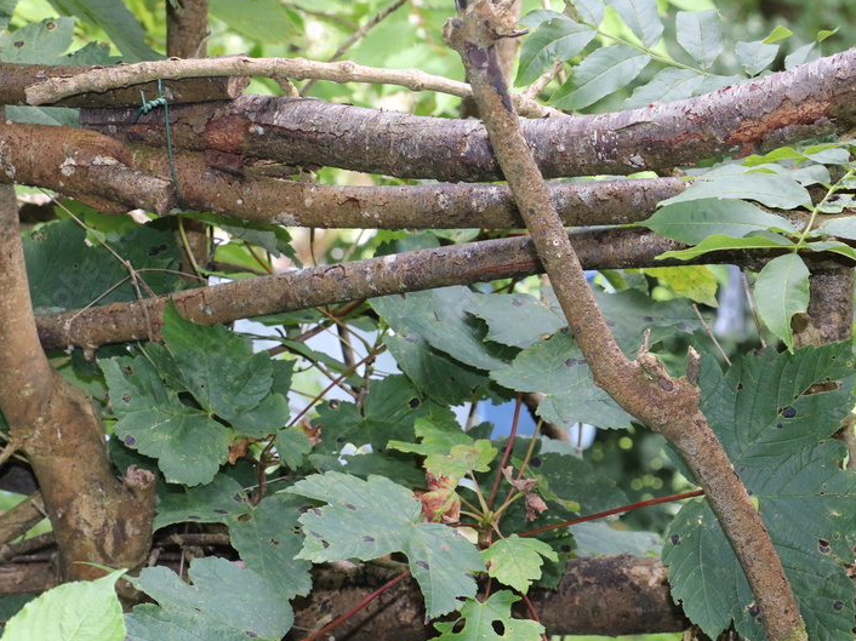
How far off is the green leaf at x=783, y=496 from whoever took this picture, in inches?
I'd estimate 30.0 inches.
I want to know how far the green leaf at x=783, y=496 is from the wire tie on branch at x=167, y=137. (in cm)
approx 40.3 centimetres
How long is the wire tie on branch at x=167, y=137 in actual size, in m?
About 0.064 metres.
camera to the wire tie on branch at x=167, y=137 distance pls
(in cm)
Looks like 76.6 centimetres.
